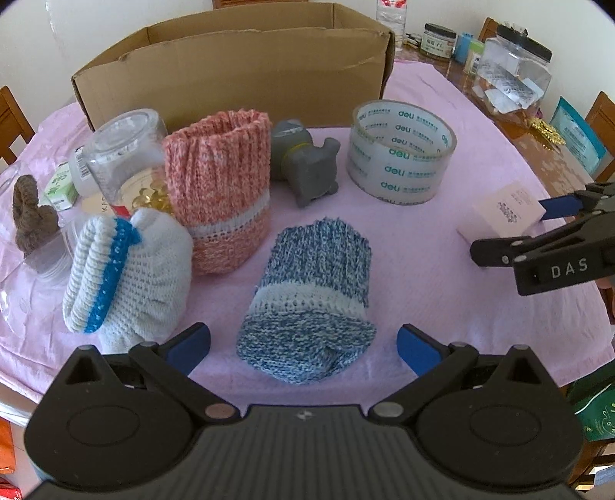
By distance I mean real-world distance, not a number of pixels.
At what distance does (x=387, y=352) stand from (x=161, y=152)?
6.13 inches

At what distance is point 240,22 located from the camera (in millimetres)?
293

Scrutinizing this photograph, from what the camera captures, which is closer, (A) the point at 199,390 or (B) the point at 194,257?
(A) the point at 199,390

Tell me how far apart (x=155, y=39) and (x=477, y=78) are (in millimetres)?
494

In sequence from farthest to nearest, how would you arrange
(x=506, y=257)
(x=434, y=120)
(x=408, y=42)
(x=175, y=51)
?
(x=408, y=42), (x=434, y=120), (x=175, y=51), (x=506, y=257)

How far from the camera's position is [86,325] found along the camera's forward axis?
0.100 m

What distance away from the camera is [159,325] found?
0.122 metres

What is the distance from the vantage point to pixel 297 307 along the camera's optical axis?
0.373ft

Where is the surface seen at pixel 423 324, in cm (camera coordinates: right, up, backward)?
(6.9, -3.7, -15.2)

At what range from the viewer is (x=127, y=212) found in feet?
0.421

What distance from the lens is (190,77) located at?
187mm

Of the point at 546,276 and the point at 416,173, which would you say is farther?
the point at 416,173

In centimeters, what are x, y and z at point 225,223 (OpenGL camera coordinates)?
(-3.9, 1.9, -13.9)

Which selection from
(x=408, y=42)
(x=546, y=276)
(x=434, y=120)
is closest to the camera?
(x=546, y=276)

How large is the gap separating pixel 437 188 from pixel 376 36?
0.136 meters

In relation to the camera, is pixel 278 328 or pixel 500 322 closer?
pixel 278 328

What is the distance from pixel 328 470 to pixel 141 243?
0.112m

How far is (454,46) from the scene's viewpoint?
1.358ft

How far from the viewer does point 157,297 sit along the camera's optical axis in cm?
11.7

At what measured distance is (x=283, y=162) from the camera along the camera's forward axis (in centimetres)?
18.5

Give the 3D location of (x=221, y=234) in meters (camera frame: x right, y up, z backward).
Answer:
(-0.042, 0.013, -0.143)

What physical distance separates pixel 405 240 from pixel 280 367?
122 millimetres

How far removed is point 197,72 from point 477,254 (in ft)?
0.833
